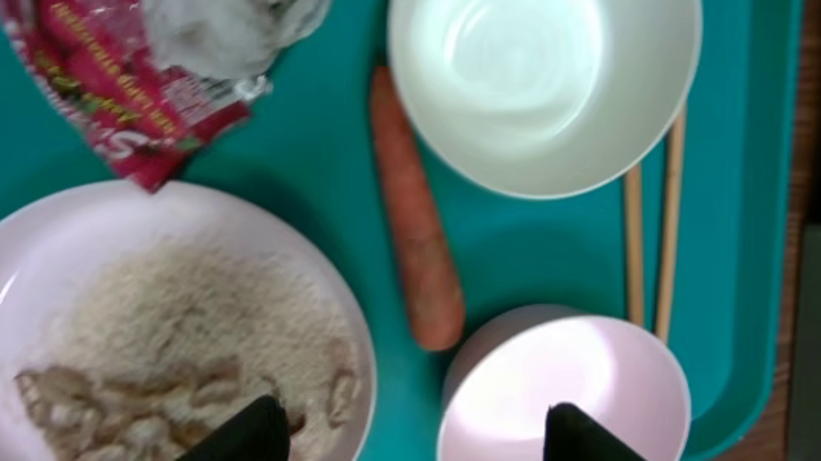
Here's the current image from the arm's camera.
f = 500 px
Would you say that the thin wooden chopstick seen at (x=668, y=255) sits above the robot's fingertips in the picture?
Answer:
Yes.
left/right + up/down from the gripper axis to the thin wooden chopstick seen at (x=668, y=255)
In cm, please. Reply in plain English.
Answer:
The gripper should go 13.1 centimetres to the right and 4.6 centimetres down.
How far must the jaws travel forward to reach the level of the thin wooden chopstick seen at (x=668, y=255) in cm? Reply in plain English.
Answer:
16.1 centimetres from the fingertips.
